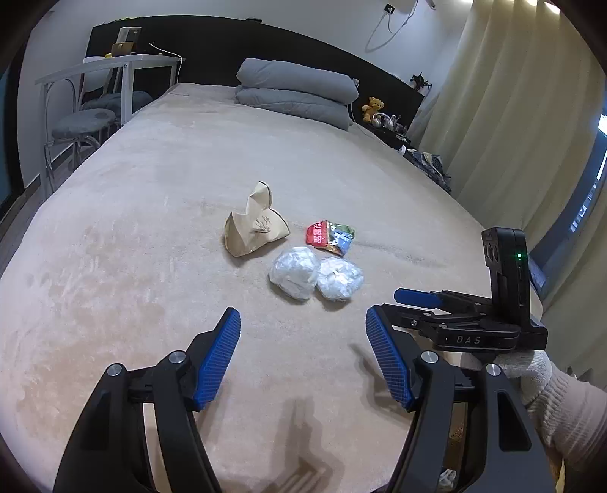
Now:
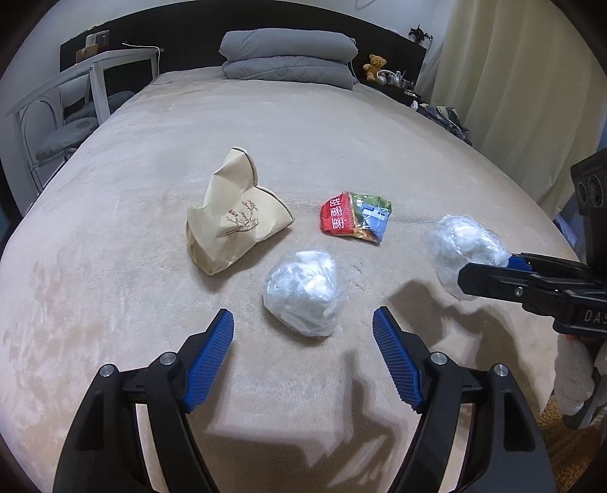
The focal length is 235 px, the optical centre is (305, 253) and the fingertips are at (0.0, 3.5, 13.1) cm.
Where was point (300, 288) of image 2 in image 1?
[297, 264]
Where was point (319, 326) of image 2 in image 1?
[304, 288]
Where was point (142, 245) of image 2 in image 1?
[189, 231]
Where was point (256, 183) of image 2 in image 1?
[270, 206]
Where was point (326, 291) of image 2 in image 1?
[311, 265]
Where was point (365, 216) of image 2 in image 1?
[335, 237]
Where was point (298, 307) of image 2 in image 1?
[295, 276]
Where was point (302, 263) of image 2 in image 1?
[297, 252]
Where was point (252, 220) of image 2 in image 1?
[267, 228]
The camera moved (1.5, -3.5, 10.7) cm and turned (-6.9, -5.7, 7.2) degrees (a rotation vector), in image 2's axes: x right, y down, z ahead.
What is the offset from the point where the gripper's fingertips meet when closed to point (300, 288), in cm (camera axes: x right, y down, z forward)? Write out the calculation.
Match in image 1: (297, 264)
Lens distortion: small
With the camera's turn undone = (297, 264) rotated by (6.9, 5.7, -7.2) degrees = (320, 235)
Shift in y = 235 − 288 = -53 px
Pixels from centre = 235 − 253 = -18 px
Depth = (focal length × move down − pixels from centre × move ahead) / shift = (235 × (-3.5) − (-18) × 10.7) / (-53) = (-822.5 − (-192.6)) / (-53) = -629.9 / (-53) = 11.9 cm
Right of the camera = (x − centre x) × depth / focal length = (300 − 305) × 11.9 / 235 = -0.3 cm
Down from the camera = (y − centre y) × depth / focal length = (288 − 253) × 11.9 / 235 = 1.8 cm
From the fingertips = (right, down, depth) − fingertips = (-0.3, 1.8, 11.9) − (0.0, 3.5, 13.1) = (-0.3, -1.7, -1.2) cm
Between the fingers? no
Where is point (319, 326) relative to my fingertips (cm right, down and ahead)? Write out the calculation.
Match in image 1: (304, 288)
Lens distortion: small
With the camera's turn undone = (304, 288) rotated by (6.9, 5.7, -7.2) degrees = (330, 258)
Shift in y = 258 − 326 = -68 px
Pixels from centre = 258 − 253 = 5 px
Depth = (focal length × move down − pixels from centre × move ahead) / shift = (235 × (-3.5) − 5 × 10.7) / (-68) = (-822.5 − 53.5) / (-68) = -876 / (-68) = 12.9 cm
Right of the camera = (x − centre x) × depth / focal length = (319 − 305) × 12.9 / 235 = 0.8 cm
Down from the camera = (y − centre y) × depth / focal length = (326 − 253) × 12.9 / 235 = 4.0 cm
From the fingertips = (right, down, depth) − fingertips = (0.8, 4.0, 12.9) − (0.0, 3.5, 13.1) = (0.8, 0.5, -0.2) cm
Between the fingers? yes
